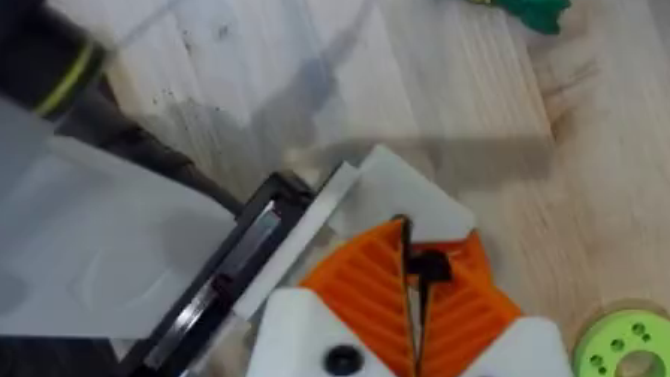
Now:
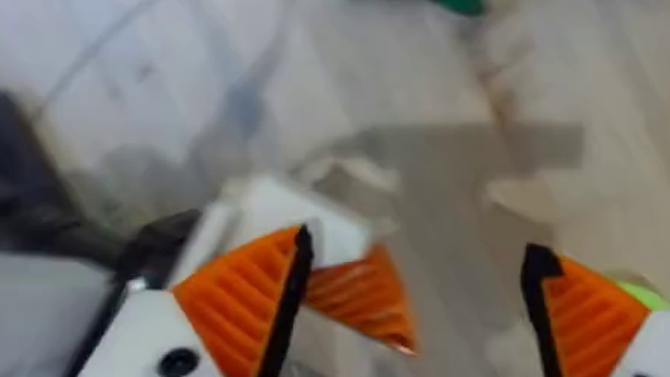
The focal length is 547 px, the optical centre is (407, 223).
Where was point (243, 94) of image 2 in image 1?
[315, 70]
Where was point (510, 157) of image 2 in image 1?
[559, 174]
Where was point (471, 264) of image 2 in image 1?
[504, 270]
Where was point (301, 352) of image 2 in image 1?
hidden
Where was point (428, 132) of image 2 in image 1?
[485, 137]
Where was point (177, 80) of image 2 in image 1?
[252, 45]
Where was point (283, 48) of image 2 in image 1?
[361, 33]
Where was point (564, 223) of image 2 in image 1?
[599, 246]
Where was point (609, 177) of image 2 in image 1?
[648, 209]
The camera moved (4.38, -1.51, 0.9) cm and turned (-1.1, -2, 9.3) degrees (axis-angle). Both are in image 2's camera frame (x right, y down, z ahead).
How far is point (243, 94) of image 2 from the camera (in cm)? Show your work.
In image 1: (315, 70)
Lens distortion: small
With the camera's turn undone = (315, 70) rotated by (1.1, 2, -9.3) degrees = (310, 75)
Shift in x = 310 - 243 = 67 px
Pixels from centre = 310 - 407 = -97 px
Depth = (focal length · move right - pixels from centre · move ahead) / shift = (547 · 4.38 - (-97) · 0.9) / 67 = (2395.86 - (-87.3)) / 67 = 2483.16 / 67 = 37.1 cm
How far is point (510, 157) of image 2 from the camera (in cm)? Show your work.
In image 1: (559, 174)
Lens distortion: small
With the camera's turn undone = (559, 174) rotated by (1.1, 2, -9.3) degrees = (569, 137)
Shift in x = 569 - 510 = 59 px
Pixels from centre = 569 - 407 = 162 px
Depth = (focal length · move right - pixels from centre · move ahead) / shift = (547 · 4.38 - 162 · 0.9) / 59 = (2395.86 - 145.8) / 59 = 2250.06 / 59 = 38.1 cm
